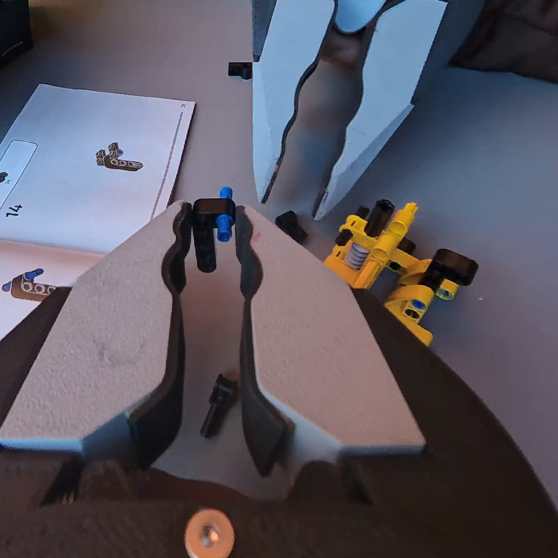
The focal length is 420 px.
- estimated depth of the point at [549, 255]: 0.234 m
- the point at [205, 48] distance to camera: 0.280 m
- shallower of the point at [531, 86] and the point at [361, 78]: the point at [361, 78]
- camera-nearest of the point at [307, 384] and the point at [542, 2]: the point at [307, 384]
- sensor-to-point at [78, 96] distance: 0.237 m
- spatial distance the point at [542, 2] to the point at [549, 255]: 0.164 m
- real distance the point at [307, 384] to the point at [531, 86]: 0.323 m
